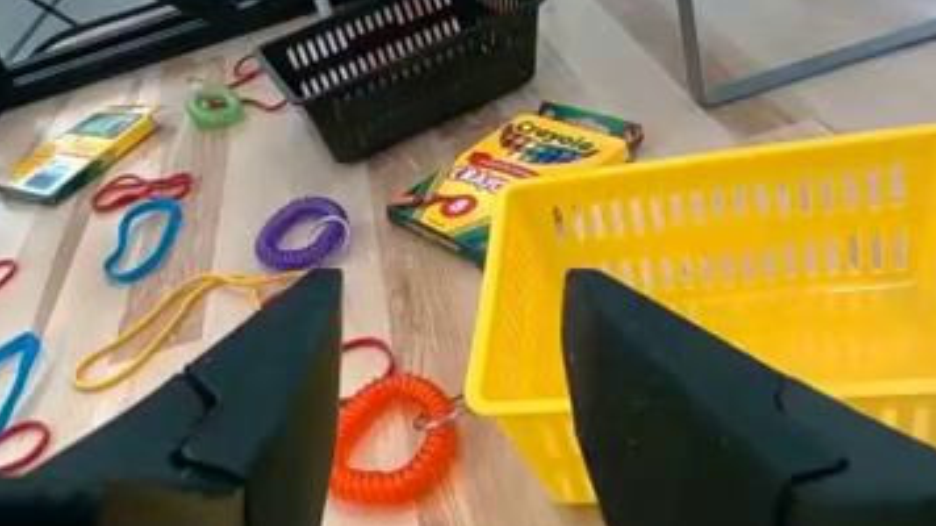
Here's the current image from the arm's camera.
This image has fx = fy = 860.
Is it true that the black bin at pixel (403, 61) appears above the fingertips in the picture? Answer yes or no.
Yes
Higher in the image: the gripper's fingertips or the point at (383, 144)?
The point at (383, 144)
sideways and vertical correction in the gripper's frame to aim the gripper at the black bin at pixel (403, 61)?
Right: 5mm and down: 59mm
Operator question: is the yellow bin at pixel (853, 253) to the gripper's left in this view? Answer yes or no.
No
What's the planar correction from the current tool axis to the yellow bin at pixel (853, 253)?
Right: 156mm and down: 80mm
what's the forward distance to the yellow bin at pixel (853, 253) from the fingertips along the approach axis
170mm
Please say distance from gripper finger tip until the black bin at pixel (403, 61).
361mm
